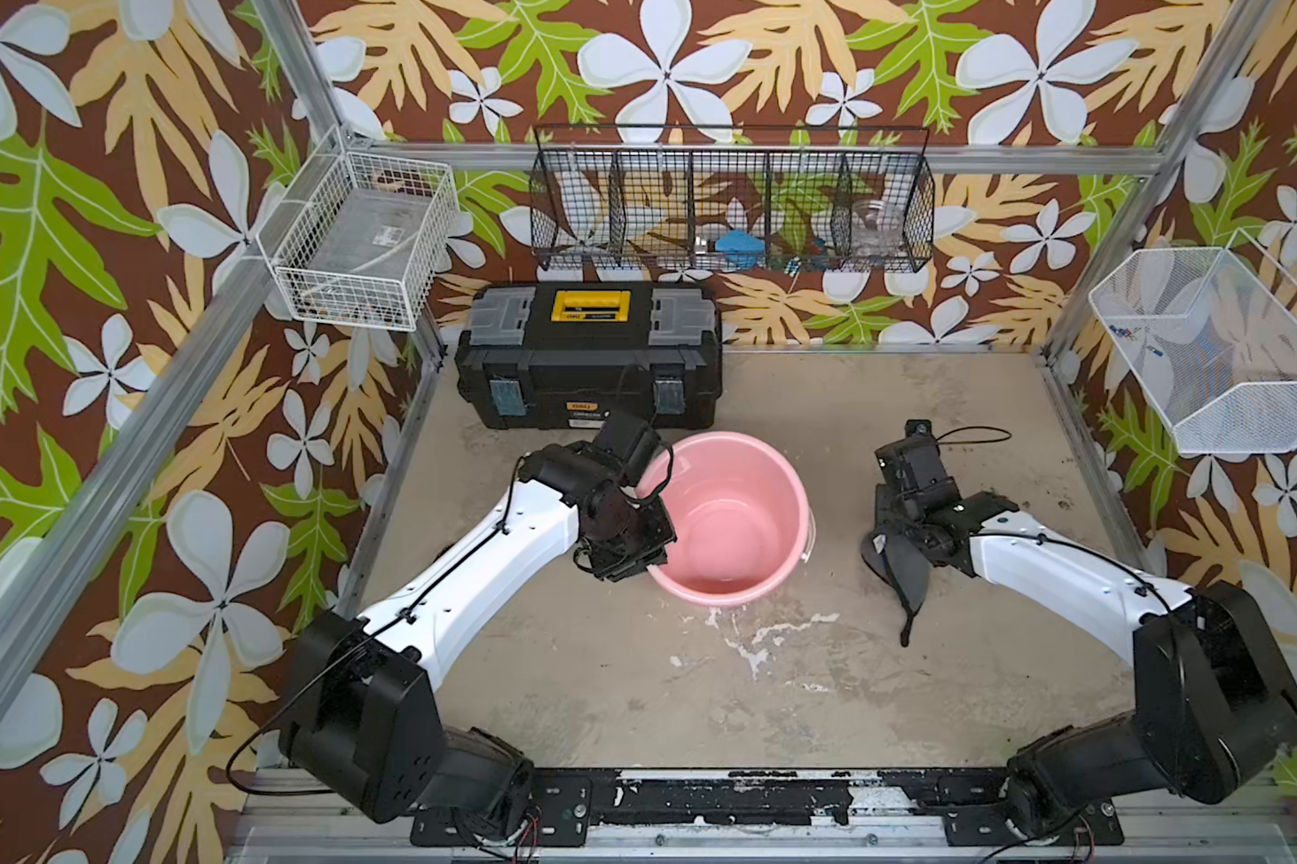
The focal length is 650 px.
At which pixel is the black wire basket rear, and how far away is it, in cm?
(692, 194), 98.8 cm
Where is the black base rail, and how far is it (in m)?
(558, 809), 0.754 m
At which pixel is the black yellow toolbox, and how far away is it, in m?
(537, 356), 0.983 m
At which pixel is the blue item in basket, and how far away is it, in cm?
(742, 248), 96.2 cm
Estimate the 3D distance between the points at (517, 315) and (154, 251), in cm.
45.7
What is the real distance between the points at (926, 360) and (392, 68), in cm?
97.5
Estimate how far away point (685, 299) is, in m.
1.064
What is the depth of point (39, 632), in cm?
49.2
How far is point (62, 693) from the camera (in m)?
0.534
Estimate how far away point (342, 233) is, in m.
0.878
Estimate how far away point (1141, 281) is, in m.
1.036
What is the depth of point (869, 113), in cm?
91.5
